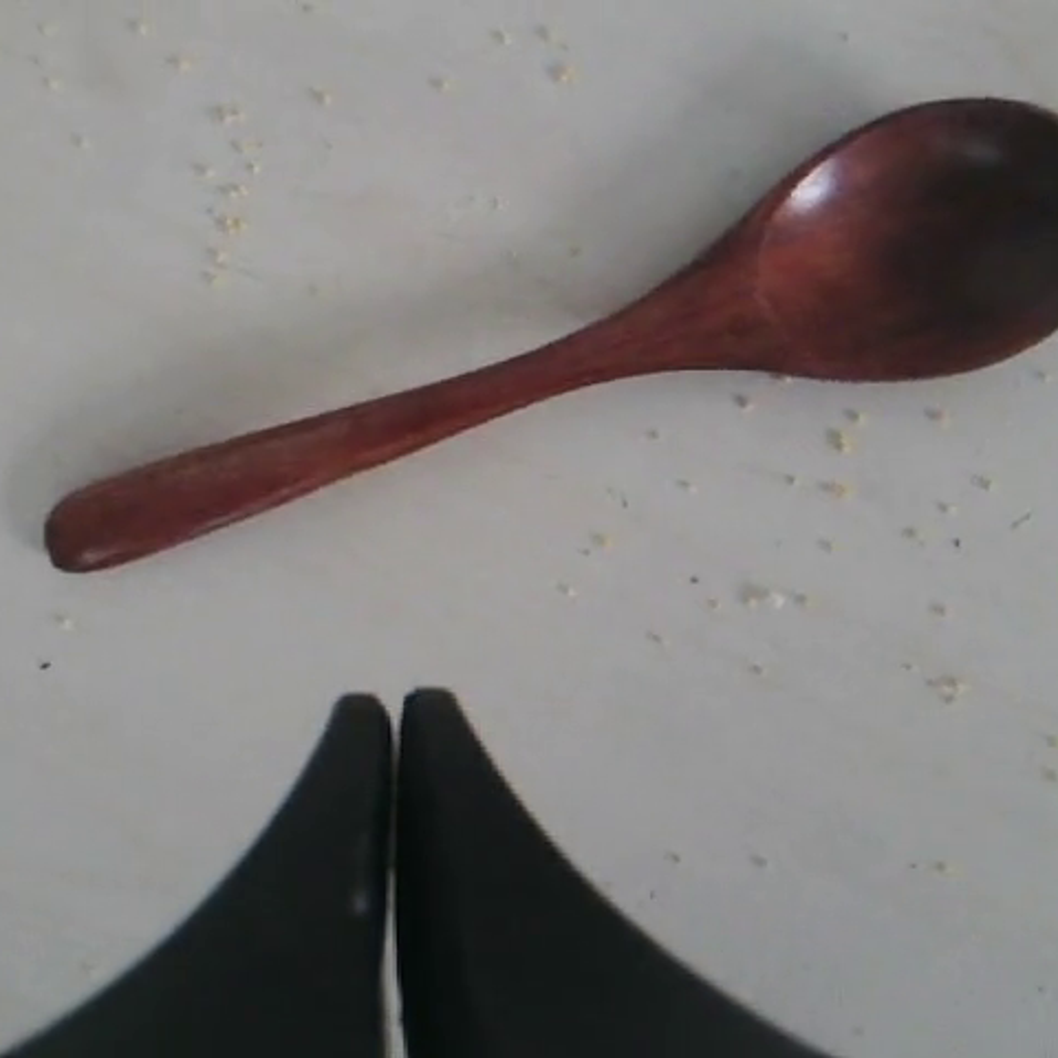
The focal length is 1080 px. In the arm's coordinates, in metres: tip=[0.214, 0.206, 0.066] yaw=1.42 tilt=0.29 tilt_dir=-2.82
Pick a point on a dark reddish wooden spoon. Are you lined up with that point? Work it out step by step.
Dark reddish wooden spoon: pixel (940, 236)
Spot straight below the gripper: (443, 621)
Offset right in the image ≈ 0.075 m
Offset up in the image ≈ 0.066 m
Image right, in the arm's axes = (cos(yaw), sin(yaw)) = (cos(1.42), sin(1.42)) = (0.150, 0.989)
Image up, in the arm's axes = (-sin(yaw), cos(yaw)) = (-0.989, 0.150)
Move = offset right × image right + offset up × image up = 0.075 × (0.150, 0.989) + 0.066 × (-0.989, 0.150) = (-0.054, 0.084) m
New position = tip + move = (0.214, 0.206) + (-0.054, 0.084) = (0.160, 0.290) m
Length of the move = √((-0.054)² + 0.084²) = 0.100 m
Lined up (within 0.02 m)? 0.100 ≥ 0.02, so no
